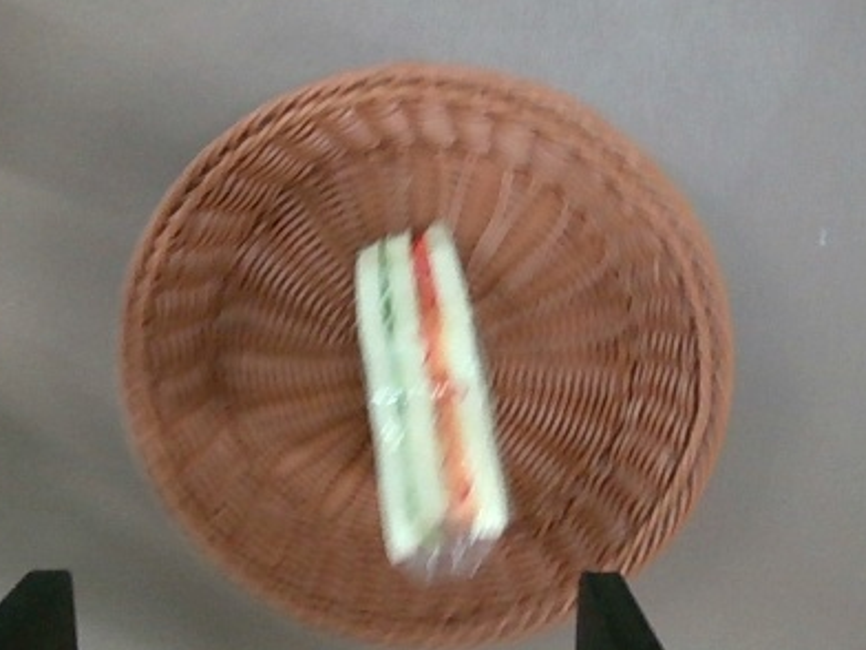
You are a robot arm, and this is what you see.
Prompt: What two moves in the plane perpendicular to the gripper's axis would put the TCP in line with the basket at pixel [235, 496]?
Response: 7 centimeters left, 10 centimeters down

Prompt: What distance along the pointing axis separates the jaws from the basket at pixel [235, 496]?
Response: 28 centimeters

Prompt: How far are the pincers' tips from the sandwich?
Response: 22 centimeters

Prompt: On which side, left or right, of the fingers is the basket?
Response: left

